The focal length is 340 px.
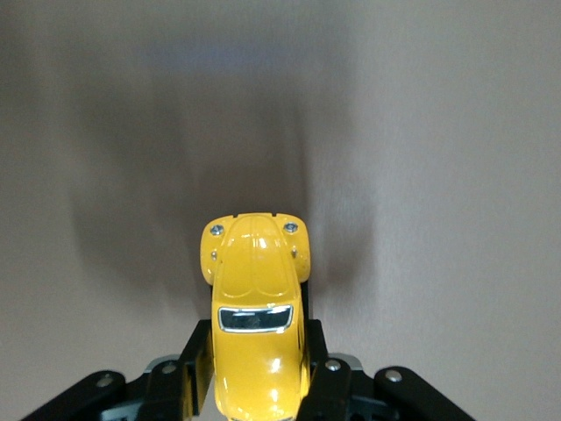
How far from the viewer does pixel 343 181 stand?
0.514 ft

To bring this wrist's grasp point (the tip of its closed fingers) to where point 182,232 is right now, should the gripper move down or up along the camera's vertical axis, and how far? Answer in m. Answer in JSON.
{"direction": "up", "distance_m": 0.050}

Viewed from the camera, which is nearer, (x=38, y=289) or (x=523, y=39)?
(x=523, y=39)

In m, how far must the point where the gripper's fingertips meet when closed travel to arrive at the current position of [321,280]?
0.040

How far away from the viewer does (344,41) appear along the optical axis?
14.5 centimetres

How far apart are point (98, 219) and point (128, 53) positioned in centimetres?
7.7

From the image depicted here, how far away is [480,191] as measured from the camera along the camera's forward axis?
157 millimetres

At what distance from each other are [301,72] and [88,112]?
97 mm

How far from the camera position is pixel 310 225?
160mm

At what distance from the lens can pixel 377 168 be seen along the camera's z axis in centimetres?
15.5

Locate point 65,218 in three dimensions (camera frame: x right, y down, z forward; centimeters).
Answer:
(-10.3, 0.3, 16.0)

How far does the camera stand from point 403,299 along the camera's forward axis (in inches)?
6.61

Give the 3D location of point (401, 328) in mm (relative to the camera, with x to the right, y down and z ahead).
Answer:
(60, 59, 171)

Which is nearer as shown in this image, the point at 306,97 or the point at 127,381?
the point at 306,97

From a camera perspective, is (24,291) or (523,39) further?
(24,291)

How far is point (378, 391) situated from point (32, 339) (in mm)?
171

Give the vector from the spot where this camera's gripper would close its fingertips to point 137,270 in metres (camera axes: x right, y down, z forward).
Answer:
(-0.060, -0.031, 0.001)

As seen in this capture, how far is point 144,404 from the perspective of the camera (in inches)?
3.53

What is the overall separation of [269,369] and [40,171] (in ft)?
0.444

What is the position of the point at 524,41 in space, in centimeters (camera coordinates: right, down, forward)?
(10.5, -7.3, 14.5)

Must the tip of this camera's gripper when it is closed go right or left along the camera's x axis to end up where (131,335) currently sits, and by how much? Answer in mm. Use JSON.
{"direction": "left", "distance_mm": 66}

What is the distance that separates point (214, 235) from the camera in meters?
0.140

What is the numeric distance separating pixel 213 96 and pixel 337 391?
0.409 feet

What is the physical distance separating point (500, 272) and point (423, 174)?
64 millimetres

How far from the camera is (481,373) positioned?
0.577 feet
